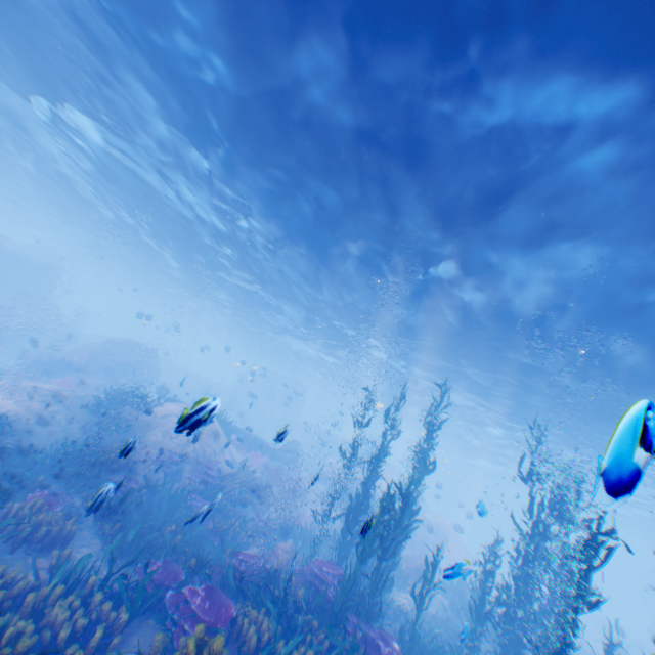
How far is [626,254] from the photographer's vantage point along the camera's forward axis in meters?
8.82

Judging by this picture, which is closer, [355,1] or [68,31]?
[355,1]

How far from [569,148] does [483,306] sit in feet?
24.3

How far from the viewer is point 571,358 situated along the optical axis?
14383 mm

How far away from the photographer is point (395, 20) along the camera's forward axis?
6562mm

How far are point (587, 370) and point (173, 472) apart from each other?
18762 millimetres

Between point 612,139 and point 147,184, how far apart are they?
1921 cm

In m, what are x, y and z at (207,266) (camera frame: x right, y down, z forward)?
(-9.23, -4.67, 25.12)

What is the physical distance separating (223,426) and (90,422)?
288 inches

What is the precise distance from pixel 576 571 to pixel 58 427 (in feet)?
60.0

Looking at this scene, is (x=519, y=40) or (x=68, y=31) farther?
(x=68, y=31)

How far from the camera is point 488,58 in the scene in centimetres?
644

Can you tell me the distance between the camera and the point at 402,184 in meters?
10.1

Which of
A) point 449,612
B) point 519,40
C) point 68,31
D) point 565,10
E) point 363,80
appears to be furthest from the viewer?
point 449,612

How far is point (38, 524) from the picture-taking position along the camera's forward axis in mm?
7734

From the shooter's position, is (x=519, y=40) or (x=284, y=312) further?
(x=284, y=312)

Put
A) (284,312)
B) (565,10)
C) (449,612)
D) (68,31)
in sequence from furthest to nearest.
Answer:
(284,312)
(449,612)
(68,31)
(565,10)

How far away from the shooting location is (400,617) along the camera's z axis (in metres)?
12.4

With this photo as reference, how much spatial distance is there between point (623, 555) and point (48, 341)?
118m

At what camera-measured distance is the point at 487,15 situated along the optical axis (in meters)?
5.91

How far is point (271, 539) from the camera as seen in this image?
14.3 metres

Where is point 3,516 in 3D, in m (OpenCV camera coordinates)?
(-7.54, 4.39, 7.62)

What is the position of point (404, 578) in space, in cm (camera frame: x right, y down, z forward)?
(361, 1175, 1532)
